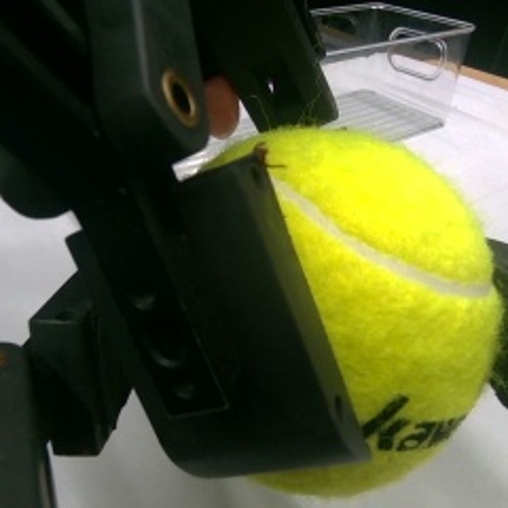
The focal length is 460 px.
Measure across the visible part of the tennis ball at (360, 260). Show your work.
Physical span ≈ 4.8 cm
Endpoints: (342, 132), (392, 482)
Apparent span = sqrt((392 - 342)^2 + (482 - 132)^2) = 354 px
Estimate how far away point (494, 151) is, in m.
0.331
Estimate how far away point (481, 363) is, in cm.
6.0
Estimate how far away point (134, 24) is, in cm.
3.9
